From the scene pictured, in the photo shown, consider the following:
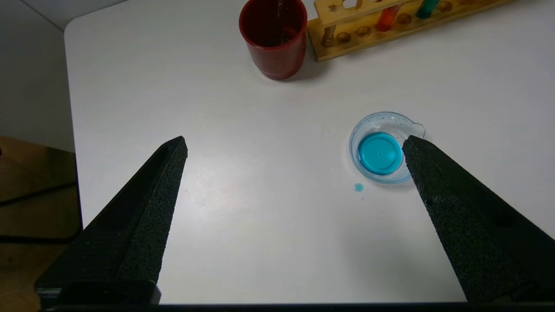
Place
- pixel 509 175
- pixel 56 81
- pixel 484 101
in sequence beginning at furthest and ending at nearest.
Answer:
pixel 56 81 > pixel 484 101 > pixel 509 175

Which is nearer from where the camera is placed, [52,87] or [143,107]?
[143,107]

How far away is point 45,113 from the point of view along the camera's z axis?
2.437 ft

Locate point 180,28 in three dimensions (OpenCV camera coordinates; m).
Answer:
(-0.153, -0.203, 0.451)

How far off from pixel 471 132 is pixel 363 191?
161 mm

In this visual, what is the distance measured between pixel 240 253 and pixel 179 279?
0.090 meters

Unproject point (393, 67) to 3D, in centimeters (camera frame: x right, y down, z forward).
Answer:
(16.7, -12.2, 39.3)

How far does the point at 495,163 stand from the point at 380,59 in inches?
7.92

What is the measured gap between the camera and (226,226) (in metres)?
0.377

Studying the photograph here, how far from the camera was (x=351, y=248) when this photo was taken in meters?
0.351

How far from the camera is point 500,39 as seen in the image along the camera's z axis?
38.3 cm

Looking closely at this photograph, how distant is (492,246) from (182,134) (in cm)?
39.5

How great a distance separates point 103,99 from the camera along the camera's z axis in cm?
44.2

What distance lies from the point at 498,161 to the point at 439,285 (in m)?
0.172

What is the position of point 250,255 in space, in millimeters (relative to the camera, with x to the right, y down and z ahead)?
(-32, 133, 365)

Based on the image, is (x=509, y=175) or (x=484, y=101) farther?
(x=484, y=101)

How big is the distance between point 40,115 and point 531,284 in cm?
97.9

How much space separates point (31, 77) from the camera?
0.600 m

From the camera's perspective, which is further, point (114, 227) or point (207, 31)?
point (207, 31)

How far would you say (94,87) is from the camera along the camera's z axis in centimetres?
44.8

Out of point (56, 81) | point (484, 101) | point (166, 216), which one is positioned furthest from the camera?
point (56, 81)

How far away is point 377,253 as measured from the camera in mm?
346

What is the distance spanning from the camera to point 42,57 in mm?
554
